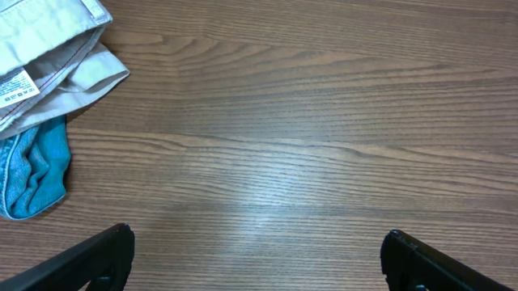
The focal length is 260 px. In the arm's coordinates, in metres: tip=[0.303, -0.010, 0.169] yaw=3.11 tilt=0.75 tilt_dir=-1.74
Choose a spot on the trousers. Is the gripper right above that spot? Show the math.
Trousers: pixel (44, 48)
Where the gripper would land: (237, 228)
Gap right in the picture ≈ -0.166 m
Gap up in the picture ≈ 0.141 m
Picture right, in the arm's axes = (cos(yaw), sin(yaw)) = (cos(3.11), sin(3.11)) = (-1.000, 0.032)
Picture up, in the arm's axes = (-sin(yaw), cos(yaw)) = (-0.032, -1.000)
Move = gap right × picture right + gap up × picture up = -0.166 × (-1.000, 0.032) + 0.141 × (-0.032, -1.000) = (0.161, -0.146) m
New position = tip + move = (0.303, -0.010) + (0.161, -0.146) = (0.464, -0.156) m
Distance to move = √(0.161² + (-0.146)²) = 0.217 m
Lined up (within 0.02 m)? 0.217 ≥ 0.02, so no
